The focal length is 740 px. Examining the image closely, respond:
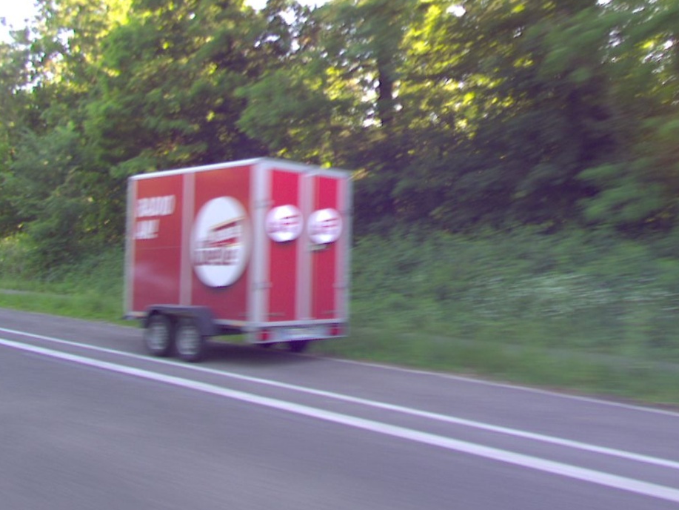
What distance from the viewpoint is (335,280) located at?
10.2 m

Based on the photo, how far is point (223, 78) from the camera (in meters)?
28.1

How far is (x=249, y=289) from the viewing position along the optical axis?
367 inches

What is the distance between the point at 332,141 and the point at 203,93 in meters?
5.01

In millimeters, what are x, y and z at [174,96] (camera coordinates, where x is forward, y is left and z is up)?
(25537, 5613, 5258)

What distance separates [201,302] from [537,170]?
11.7 metres

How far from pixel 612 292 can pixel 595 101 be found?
7.62 meters

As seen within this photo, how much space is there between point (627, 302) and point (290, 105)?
33.5 ft

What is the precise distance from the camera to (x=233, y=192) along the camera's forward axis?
9.62 m

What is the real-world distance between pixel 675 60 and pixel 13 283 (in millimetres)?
26372

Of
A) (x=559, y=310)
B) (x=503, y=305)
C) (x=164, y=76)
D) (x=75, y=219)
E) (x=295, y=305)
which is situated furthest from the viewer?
(x=75, y=219)

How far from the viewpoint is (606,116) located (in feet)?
62.3

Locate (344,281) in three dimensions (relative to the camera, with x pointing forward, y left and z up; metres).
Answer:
(10.26, -0.08, -0.34)

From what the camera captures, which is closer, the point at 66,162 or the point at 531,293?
the point at 531,293

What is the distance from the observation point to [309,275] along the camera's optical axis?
32.1 feet

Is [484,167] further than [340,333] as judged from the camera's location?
Yes

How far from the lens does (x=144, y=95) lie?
88.8 ft

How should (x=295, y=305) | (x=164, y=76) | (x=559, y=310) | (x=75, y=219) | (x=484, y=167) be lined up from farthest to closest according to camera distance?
(x=75, y=219)
(x=164, y=76)
(x=484, y=167)
(x=559, y=310)
(x=295, y=305)

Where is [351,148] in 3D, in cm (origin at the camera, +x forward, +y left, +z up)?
(2590, -44, 365)

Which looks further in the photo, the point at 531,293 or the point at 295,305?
the point at 531,293

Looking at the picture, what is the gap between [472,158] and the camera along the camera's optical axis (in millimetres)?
24650

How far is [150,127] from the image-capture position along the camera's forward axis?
25.9m

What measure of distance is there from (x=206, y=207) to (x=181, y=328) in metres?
1.69
